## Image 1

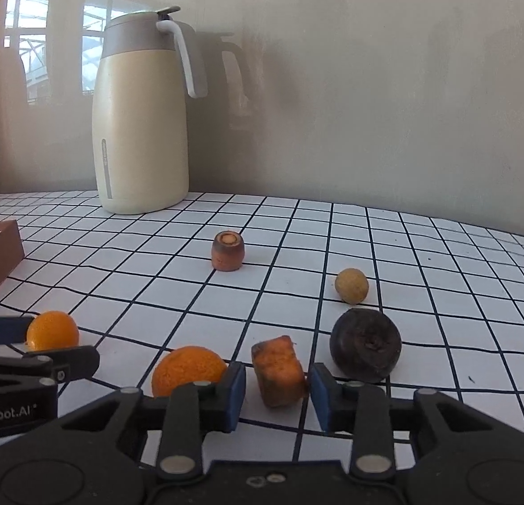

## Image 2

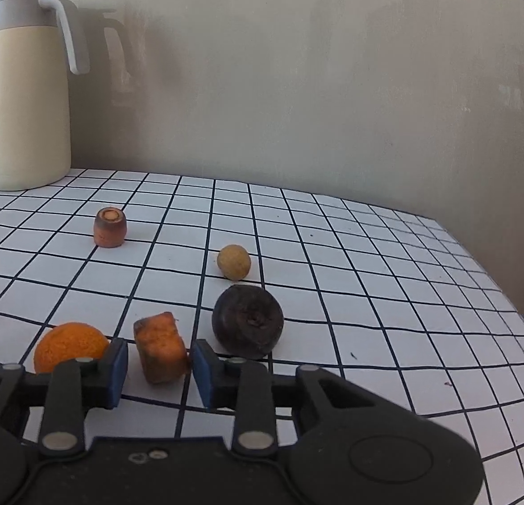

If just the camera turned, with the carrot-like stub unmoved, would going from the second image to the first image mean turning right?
no
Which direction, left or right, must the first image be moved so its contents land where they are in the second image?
left
